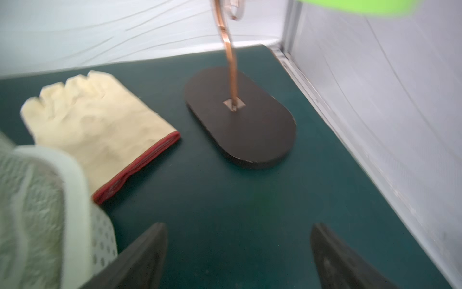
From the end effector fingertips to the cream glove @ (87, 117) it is 29.6 centimeters.
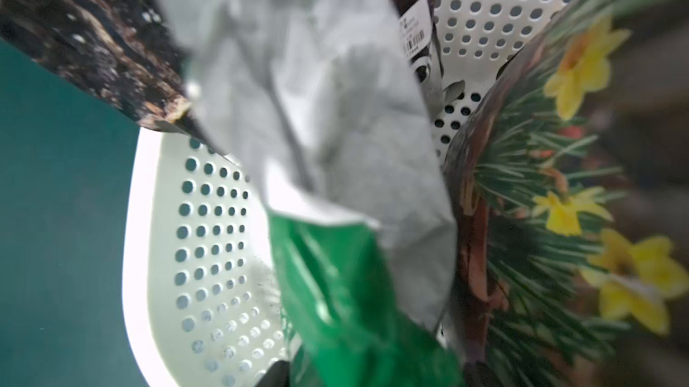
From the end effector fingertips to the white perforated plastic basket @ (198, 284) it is 12.8 centimeters.
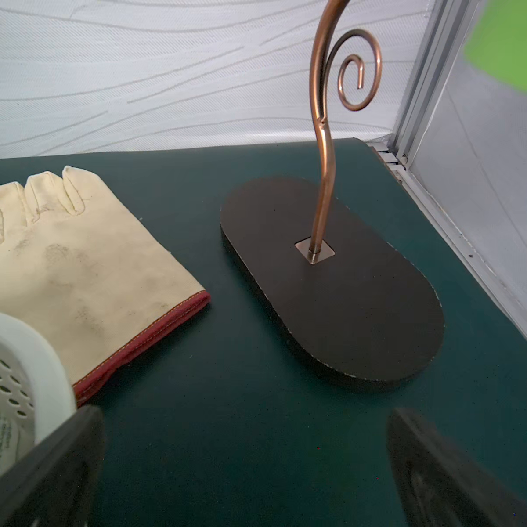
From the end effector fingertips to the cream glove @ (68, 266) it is 21.7 centimeters.
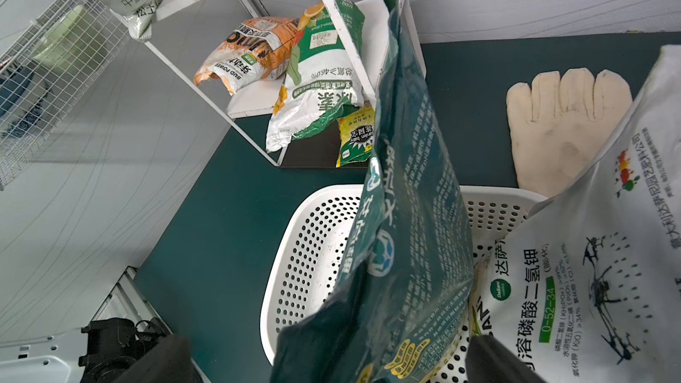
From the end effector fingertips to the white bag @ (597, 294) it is 20.0 centimeters.
